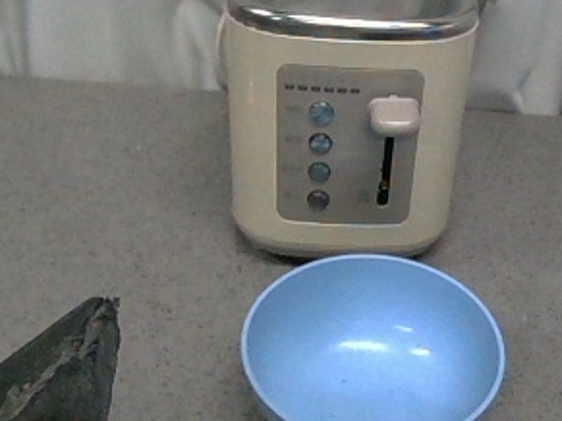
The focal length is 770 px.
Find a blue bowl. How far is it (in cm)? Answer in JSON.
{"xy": [373, 356], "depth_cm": 44.9}
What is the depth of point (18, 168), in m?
0.606
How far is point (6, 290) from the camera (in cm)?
48.7
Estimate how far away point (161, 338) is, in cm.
45.9
